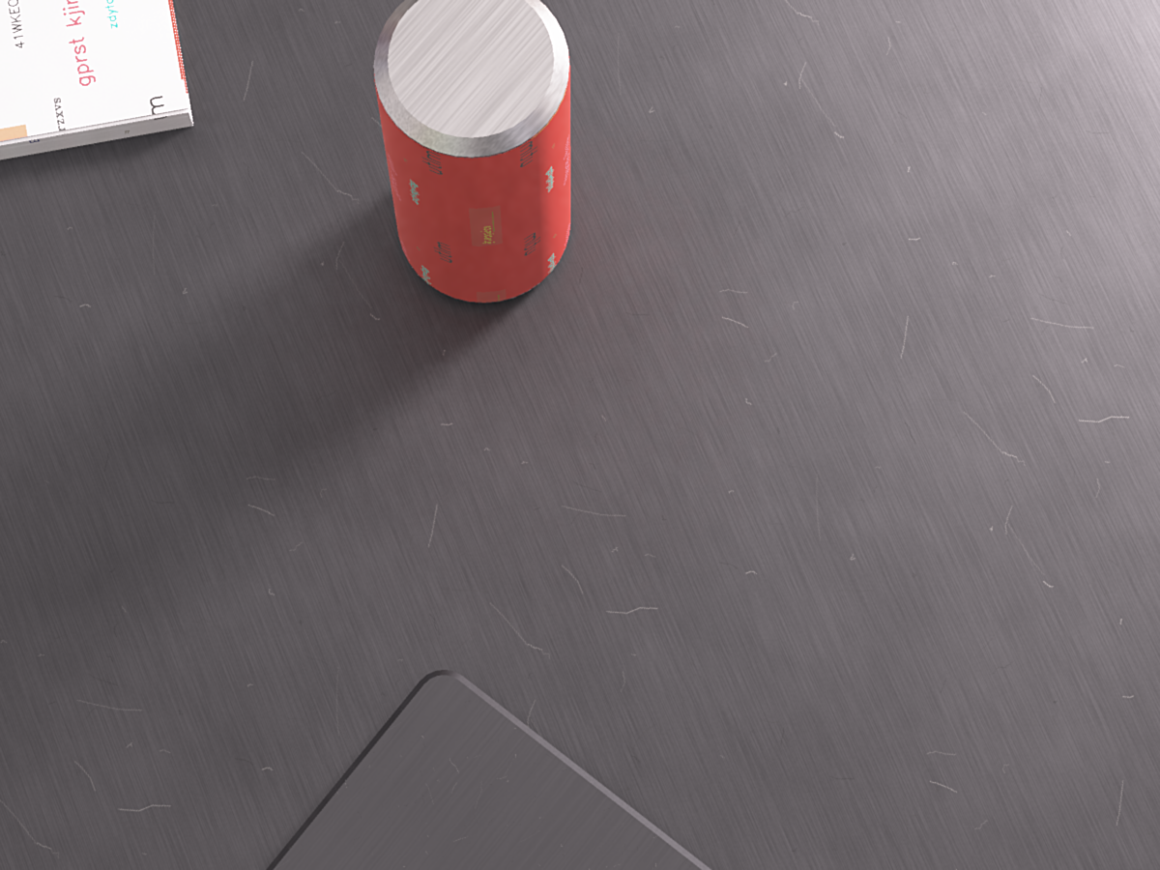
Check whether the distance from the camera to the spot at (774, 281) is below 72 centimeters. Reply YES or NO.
NO
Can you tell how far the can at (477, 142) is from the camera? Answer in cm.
89.0
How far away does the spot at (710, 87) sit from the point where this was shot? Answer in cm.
103.7
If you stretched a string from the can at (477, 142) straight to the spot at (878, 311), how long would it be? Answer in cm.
17.9
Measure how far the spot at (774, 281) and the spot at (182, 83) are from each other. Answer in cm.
19.3
